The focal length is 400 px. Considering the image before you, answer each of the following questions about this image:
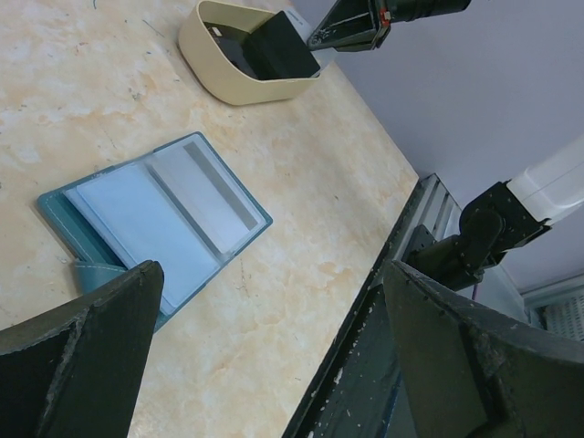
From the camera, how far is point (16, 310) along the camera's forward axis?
0.190 metres

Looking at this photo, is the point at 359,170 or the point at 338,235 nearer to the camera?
the point at 338,235

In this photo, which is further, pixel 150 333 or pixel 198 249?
pixel 198 249

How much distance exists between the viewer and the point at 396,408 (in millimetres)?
353

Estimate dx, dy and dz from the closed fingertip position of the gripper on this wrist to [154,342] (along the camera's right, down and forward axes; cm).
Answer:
(-7.5, 5.5, 8.4)

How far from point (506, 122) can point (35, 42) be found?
2.255 feet

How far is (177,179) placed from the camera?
11.46 inches

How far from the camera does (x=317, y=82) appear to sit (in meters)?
0.586

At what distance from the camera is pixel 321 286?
37.1 centimetres

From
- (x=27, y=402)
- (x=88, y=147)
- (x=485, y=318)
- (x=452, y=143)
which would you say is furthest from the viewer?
(x=452, y=143)

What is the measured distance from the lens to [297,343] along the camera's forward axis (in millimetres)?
316

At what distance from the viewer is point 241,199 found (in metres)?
0.326

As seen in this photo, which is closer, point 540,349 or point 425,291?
point 540,349

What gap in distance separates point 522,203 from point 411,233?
17.0 centimetres

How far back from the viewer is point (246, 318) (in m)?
0.291

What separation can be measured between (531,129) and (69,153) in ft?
2.285

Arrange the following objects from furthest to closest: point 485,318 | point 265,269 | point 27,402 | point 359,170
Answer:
point 359,170 > point 265,269 > point 485,318 > point 27,402

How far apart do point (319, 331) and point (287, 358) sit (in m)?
0.049

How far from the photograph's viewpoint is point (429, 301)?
0.108 meters

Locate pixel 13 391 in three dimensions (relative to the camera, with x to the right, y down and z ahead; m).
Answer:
(-0.047, 0.029, 0.063)

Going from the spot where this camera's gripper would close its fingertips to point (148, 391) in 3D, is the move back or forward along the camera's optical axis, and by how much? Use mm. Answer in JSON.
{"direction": "forward", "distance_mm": 68}

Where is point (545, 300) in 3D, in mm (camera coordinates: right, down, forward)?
(470, 152, 753)

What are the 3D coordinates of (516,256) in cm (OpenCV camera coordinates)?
(42.9, 7.3, 77.3)

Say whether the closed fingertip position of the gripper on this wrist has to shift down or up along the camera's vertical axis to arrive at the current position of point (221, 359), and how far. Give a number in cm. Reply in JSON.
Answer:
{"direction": "down", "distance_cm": 7.5}

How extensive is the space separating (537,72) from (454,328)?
695mm

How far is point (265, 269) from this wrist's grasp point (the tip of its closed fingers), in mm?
181

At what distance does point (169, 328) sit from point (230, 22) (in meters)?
0.343
